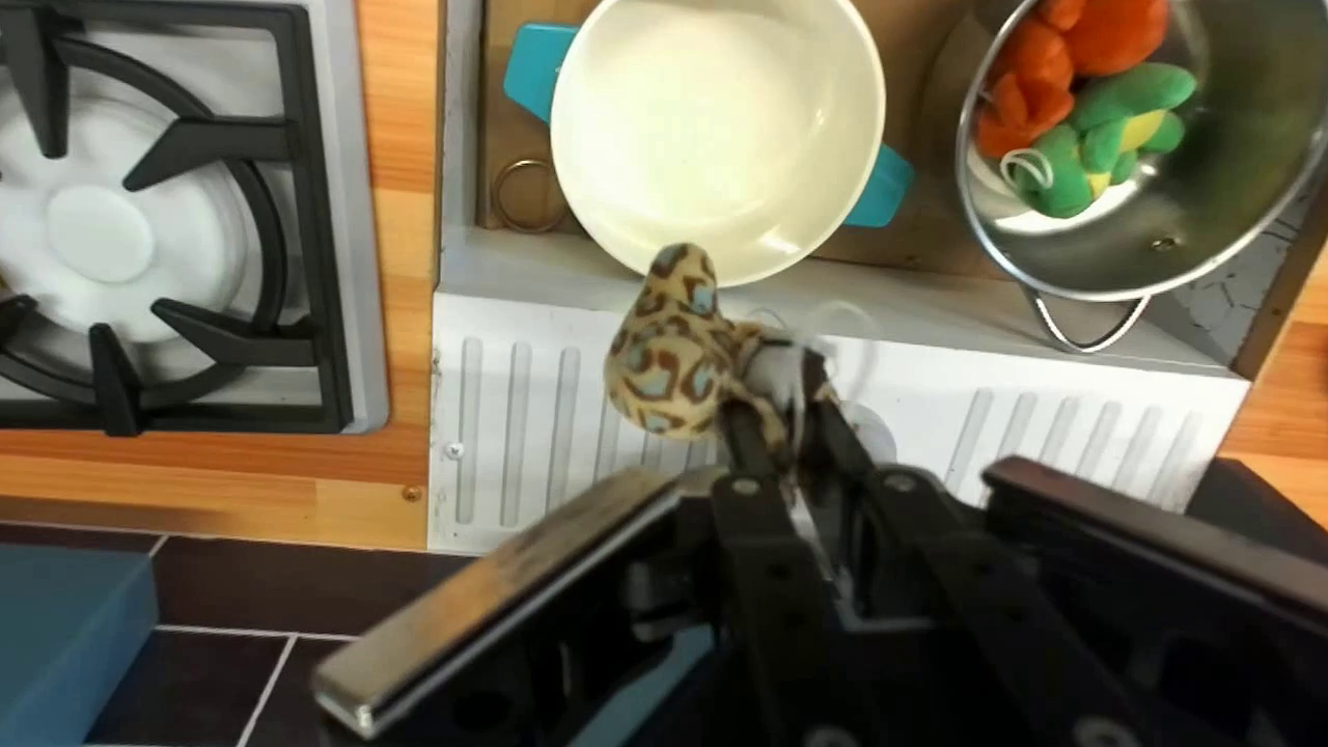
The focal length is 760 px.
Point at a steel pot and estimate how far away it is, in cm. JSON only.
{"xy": [1235, 224], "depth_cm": 28.7}
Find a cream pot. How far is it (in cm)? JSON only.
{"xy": [717, 135], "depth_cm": 33.0}
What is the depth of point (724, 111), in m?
0.326
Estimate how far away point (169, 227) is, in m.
0.235
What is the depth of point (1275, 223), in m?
0.298
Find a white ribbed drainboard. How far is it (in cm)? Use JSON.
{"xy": [519, 416], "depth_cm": 29.4}
